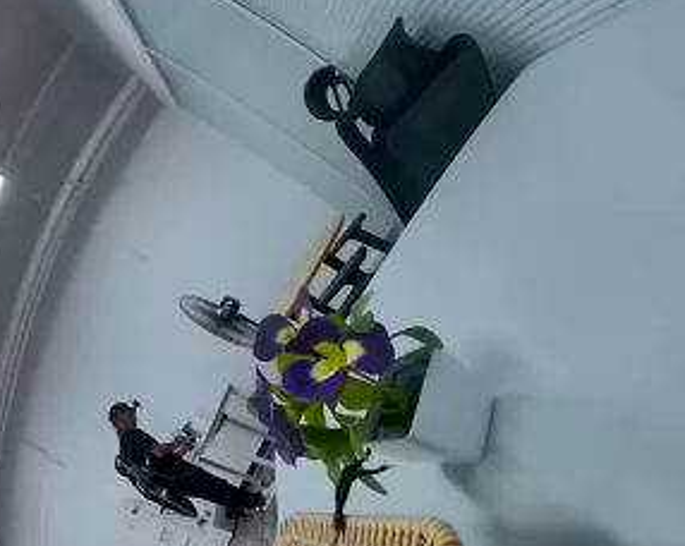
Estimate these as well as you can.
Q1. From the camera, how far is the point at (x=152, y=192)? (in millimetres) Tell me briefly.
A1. The point at (x=152, y=192) is at a depth of 3425 mm.

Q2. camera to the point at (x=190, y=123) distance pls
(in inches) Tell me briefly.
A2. In this image, the depth of the point at (x=190, y=123) is roughly 135.3 in.

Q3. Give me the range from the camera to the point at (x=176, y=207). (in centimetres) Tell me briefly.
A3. The point at (x=176, y=207) sits 344.7 cm from the camera.

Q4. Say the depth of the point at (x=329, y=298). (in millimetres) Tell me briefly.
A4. The camera sees the point at (x=329, y=298) at a depth of 1229 mm.

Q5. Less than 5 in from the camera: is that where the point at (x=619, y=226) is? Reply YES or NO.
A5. NO

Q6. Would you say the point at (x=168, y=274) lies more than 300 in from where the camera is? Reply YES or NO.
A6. NO

